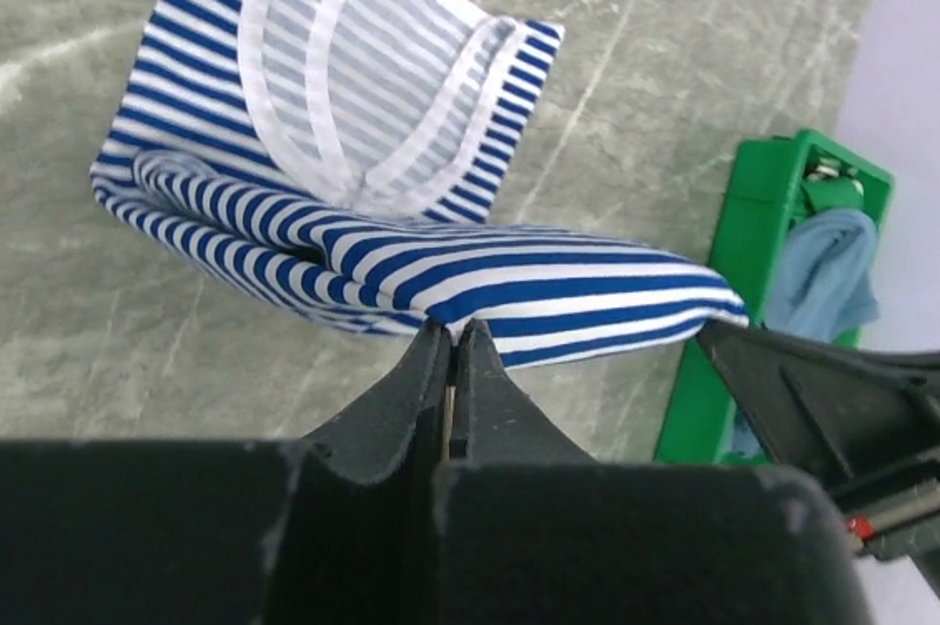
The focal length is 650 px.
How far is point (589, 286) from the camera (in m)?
0.18
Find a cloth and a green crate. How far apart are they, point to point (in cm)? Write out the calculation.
Cloth: at (561, 296), depth ≈ 17.2 cm
Green crate: at (761, 205), depth ≈ 53.6 cm
Difference across the image ≈ 21.3 cm
Depth difference = 53.6 - 17.2 = 36.4 cm
Total distance = sqrt(difference across the image^2 + depth difference^2) = sqrt(21.3^2 + 36.4^2) = 42.2 cm
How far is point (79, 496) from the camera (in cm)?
3.2
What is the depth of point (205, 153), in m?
0.27
